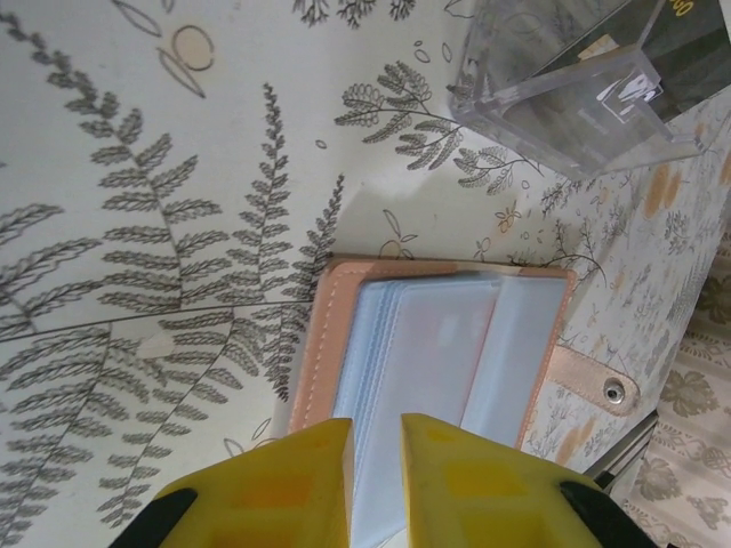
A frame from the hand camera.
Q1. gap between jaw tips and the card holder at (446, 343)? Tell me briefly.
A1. Around 6 centimetres to the card holder at (446, 343).

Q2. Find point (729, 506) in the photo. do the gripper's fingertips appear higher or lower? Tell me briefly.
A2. In the photo, the gripper's fingertips appear higher than point (729, 506).

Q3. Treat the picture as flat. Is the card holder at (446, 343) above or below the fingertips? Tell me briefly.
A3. In the picture, the card holder at (446, 343) is above the fingertips.

